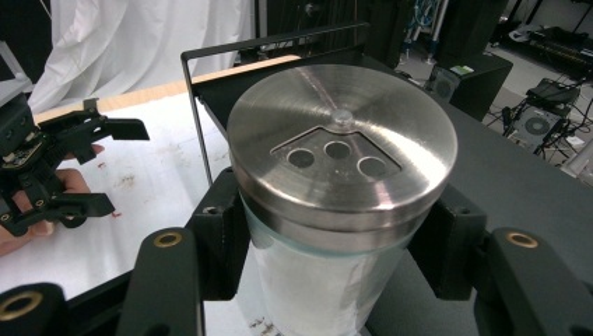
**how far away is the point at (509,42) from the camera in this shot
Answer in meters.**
approx. 2.51 m

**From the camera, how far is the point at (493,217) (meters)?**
approx. 0.19 m

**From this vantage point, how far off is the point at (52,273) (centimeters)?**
approx. 30 cm

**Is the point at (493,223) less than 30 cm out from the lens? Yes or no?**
yes

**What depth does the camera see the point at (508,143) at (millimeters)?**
approx. 249 mm

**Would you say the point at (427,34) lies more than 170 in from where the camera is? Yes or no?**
no

